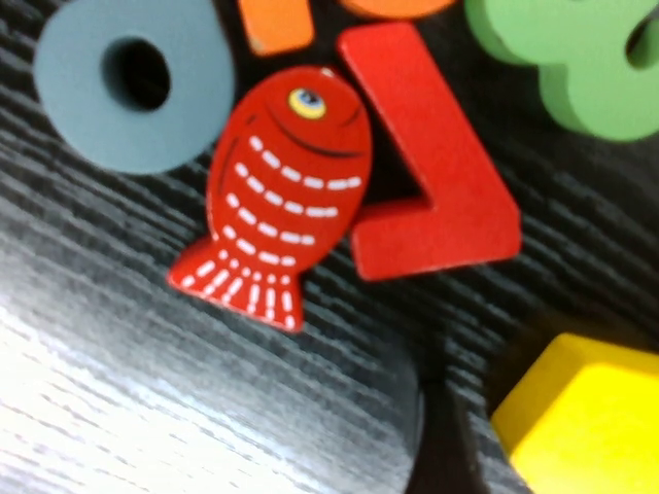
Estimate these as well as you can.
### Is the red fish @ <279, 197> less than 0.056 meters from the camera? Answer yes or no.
No

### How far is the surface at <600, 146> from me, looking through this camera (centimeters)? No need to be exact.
11 centimeters from the camera.

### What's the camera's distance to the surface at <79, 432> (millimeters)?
I'd estimate 119 millimeters.

